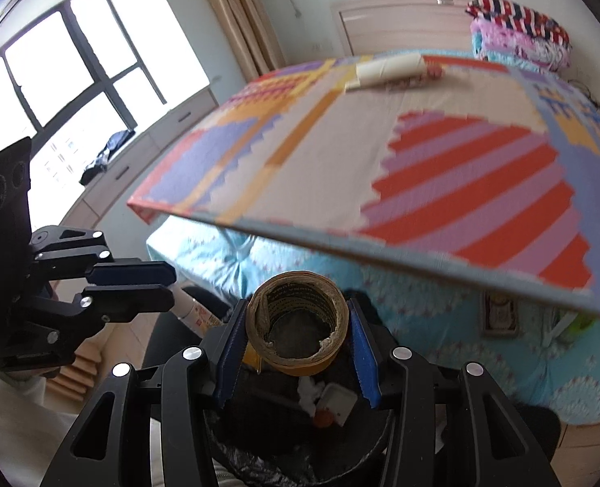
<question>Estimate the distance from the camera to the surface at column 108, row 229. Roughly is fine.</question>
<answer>The scene depth at the surface at column 108, row 229 is 1150 mm.</answer>
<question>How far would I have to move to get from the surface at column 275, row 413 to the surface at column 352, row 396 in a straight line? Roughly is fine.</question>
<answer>The direct distance between the surface at column 275, row 413 and the surface at column 352, row 396 works out to 117 mm.</answer>
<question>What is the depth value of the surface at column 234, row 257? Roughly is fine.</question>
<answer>In this image, the depth of the surface at column 234, row 257 is roughly 593 mm.</answer>
